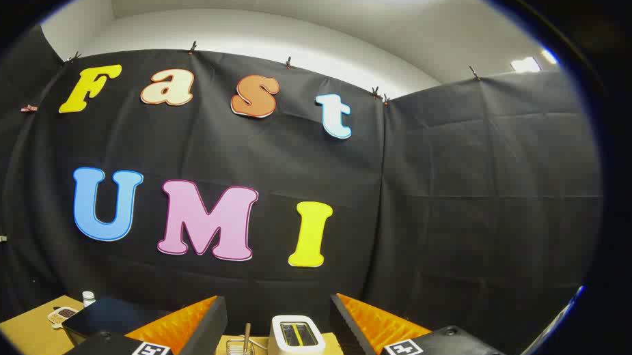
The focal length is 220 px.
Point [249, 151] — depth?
865 millimetres.
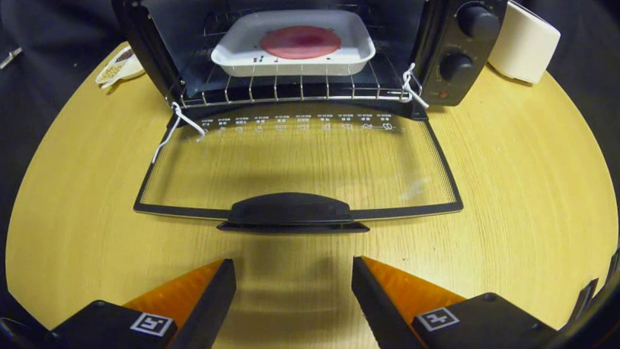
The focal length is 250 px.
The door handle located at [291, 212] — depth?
192 millimetres.
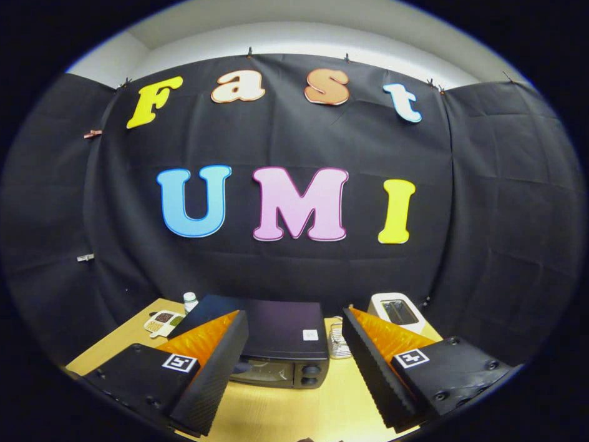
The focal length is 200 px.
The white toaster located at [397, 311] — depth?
474 millimetres.
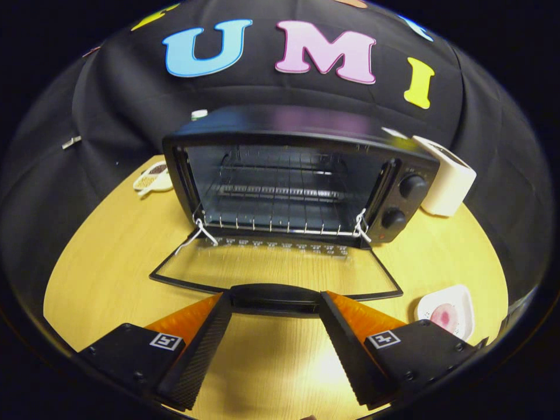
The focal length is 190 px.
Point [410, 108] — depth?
541 millimetres.
